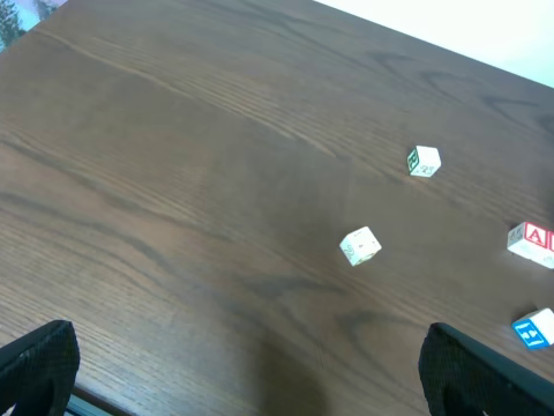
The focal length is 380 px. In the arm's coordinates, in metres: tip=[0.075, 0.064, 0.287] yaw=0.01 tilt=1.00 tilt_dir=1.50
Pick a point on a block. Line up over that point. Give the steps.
Block: pixel (539, 328)
Going straight down, the gripper lands at: (205, 405)
Error right in the image ≈ 0.349 m
Error up in the image ≈ 0.076 m
Image right, in the arm's axes = (cos(yaw), sin(yaw)) = (cos(0.01), sin(0.01)) = (1.000, 0.010)
Image up, in the arm's axes = (-sin(yaw), cos(yaw)) = (-0.010, 1.000)
Move = error right * image right + error up * image up = 0.349 * (1.000, 0.010) + 0.076 * (-0.010, 1.000) = (0.348, 0.079) m
Goal = tip + move = (0.075, 0.064) + (0.348, 0.079) = (0.423, 0.143) m
Length of the move = sqrt(0.348^2 + 0.079^2) = 0.357 m
Lined up already (within 0.02 m)? 0.357 >= 0.02, so no
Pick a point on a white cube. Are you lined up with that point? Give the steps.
White cube: pixel (360, 246)
Going straight down, the gripper lands at: (205, 405)
Error right in the image ≈ 0.165 m
Error up in the image ≈ 0.162 m
Image right, in the arm's axes = (cos(yaw), sin(yaw)) = (cos(0.01), sin(0.01)) = (1.000, 0.010)
Image up, in the arm's axes = (-sin(yaw), cos(yaw)) = (-0.010, 1.000)
Move = error right * image right + error up * image up = 0.165 * (1.000, 0.010) + 0.162 * (-0.010, 1.000) = (0.163, 0.164) m
Goal = tip + move = (0.075, 0.064) + (0.163, 0.164) = (0.238, 0.228) m
Length of the move = sqrt(0.163^2 + 0.164^2) = 0.231 m
Lined up (within 0.02 m)? 0.231 >= 0.02, so no
